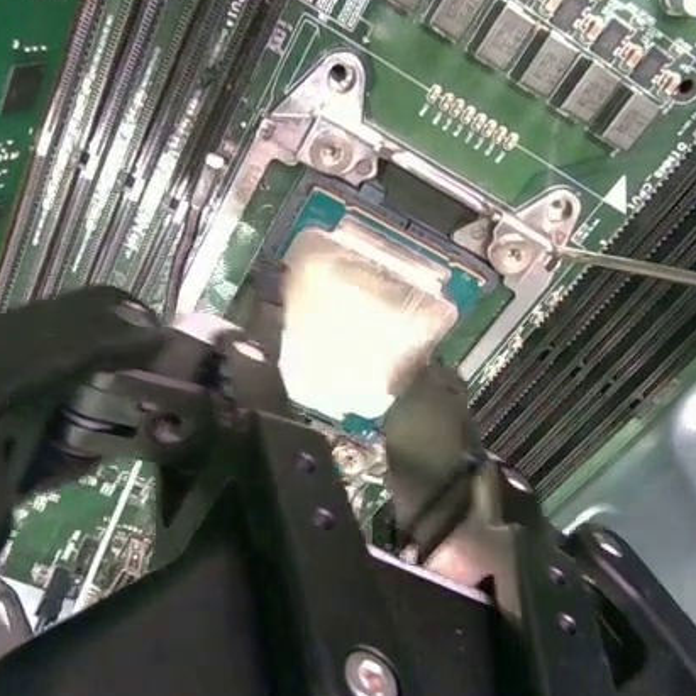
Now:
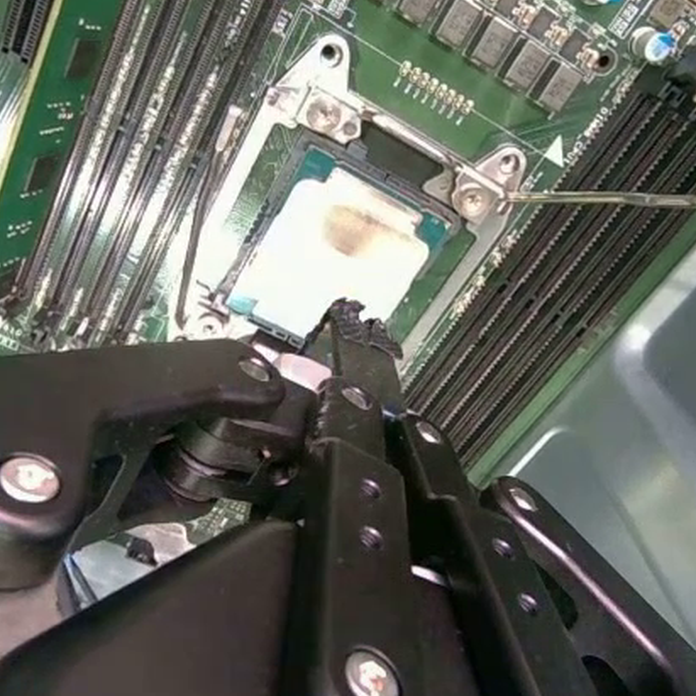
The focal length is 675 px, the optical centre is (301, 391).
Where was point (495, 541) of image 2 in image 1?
on the gripper
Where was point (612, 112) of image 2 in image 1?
[692, 149]
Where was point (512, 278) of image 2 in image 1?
[556, 343]
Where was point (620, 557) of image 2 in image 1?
hidden
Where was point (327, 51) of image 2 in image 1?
[337, 72]
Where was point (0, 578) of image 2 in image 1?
on the gripper
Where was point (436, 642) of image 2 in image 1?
on the gripper
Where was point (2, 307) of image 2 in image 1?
out of view
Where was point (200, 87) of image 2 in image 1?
[178, 115]
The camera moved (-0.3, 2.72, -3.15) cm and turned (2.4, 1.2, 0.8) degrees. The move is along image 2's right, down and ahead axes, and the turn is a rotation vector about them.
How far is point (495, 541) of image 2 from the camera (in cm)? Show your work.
Same point in image 1: it moves with the camera, so can't triangulate
Depth by eye ≈ 9.6 cm
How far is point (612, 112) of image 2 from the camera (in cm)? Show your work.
Same point in image 1: (692, 149)
Lens distortion: small
Corrected for the turn = (692, 149) rotated by (-2.4, -1.2, -0.8) degrees = (665, 178)
Disparity in y = 178 − 112 = 66 px
Pixels from centre = 178 − 391 = -213 px
Depth = (focal length × move down − pixels from centre × move ahead) / disparity = (675 × 2.72 − (-213) × (-3.15)) / 66 = (1836 − 670.95) / 66 = 1165.05 / 66 = 17.7 cm
